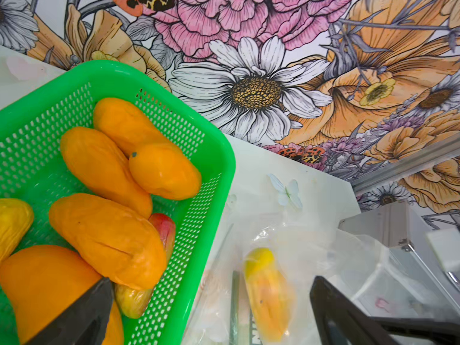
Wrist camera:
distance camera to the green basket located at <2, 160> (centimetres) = 21.5
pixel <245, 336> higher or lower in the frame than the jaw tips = lower
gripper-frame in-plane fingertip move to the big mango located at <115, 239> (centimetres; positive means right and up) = (-10.0, -5.8)
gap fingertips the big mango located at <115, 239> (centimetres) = 14.8
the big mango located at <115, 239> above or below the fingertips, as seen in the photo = above
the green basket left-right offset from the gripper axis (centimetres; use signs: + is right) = -22.4
